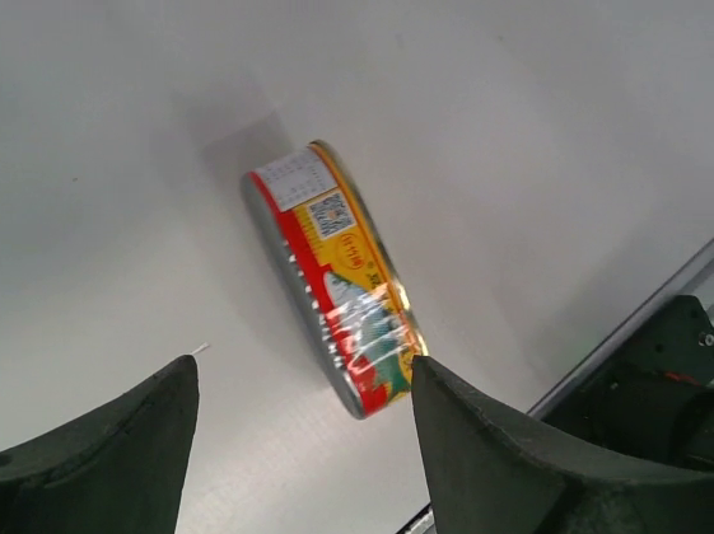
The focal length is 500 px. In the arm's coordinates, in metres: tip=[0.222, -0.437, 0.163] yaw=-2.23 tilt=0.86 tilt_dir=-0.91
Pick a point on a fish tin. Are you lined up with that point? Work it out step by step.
Fish tin: pixel (302, 197)
Where the gripper would land, going straight down: (239, 327)
Offset right in the picture ≈ 0.022 m
Offset up in the picture ≈ 0.065 m
Picture right, in the arm's axes = (cos(yaw), sin(yaw)) = (cos(-2.23), sin(-2.23)) = (-0.612, -0.790)
Picture up, in the arm's axes = (-sin(yaw), cos(yaw)) = (0.790, -0.612)
Move = offset right * picture right + offset up * picture up = 0.022 * (-0.612, -0.790) + 0.065 * (0.790, -0.612) = (0.038, -0.057) m
Goal = tip + move = (0.222, -0.437) + (0.038, -0.057) = (0.260, -0.494) m
Distance to move = sqrt(0.038^2 + (-0.057)^2) = 0.069 m
Lined up (within 0.02 m)? 0.069 >= 0.02, so no
